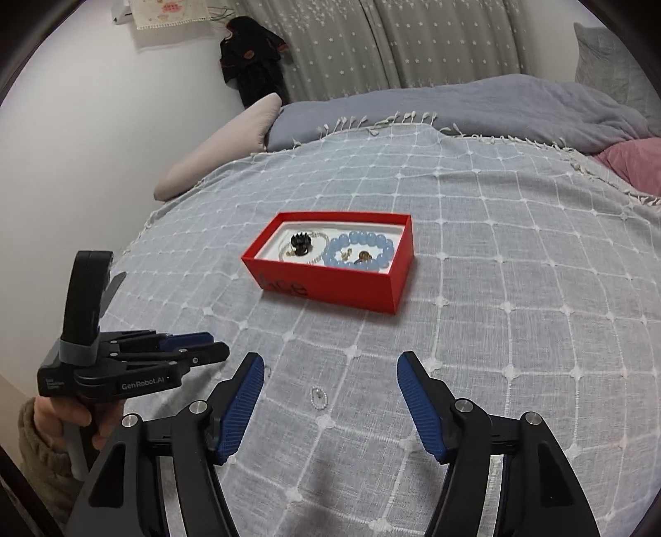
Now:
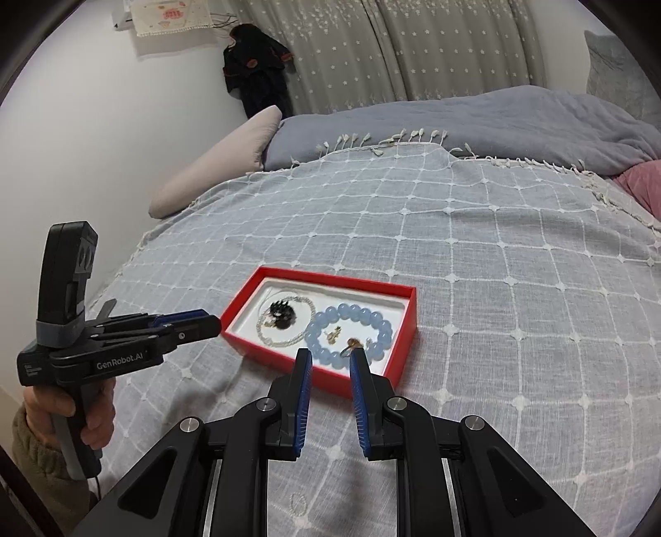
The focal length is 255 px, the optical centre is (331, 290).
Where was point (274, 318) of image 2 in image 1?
[294, 248]
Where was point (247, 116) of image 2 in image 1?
[244, 105]
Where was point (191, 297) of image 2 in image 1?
[207, 255]
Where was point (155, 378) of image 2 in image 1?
[175, 323]
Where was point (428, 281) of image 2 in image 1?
[421, 223]
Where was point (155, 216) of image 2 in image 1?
[160, 198]
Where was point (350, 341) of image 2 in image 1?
[361, 253]
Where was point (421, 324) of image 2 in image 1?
[417, 252]
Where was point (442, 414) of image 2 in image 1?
[441, 315]
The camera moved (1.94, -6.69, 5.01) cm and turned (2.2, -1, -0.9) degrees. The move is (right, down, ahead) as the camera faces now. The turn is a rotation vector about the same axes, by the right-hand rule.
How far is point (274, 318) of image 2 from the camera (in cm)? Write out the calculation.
In image 1: (294, 248)
Lens distortion: small
With the camera's turn undone = (294, 248) rotated by (-2.2, 1, 0.9) degrees = (299, 258)
Parallax in y = 258 - 318 = -60 px
Pixels from centre = 258 - 290 = -32 px
Depth = (focal length * move down - pixels from centre * move ahead) / parallax = (255 * (-6.69) - (-32) * 5.01) / (-60) = (-1705.95 - (-160.32)) / (-60) = -1545.63 / (-60) = 25.8 cm
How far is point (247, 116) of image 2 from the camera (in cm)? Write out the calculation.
In image 1: (244, 105)
Lens distortion: too large to triangulate
Depth by eye ~ 186.3 cm
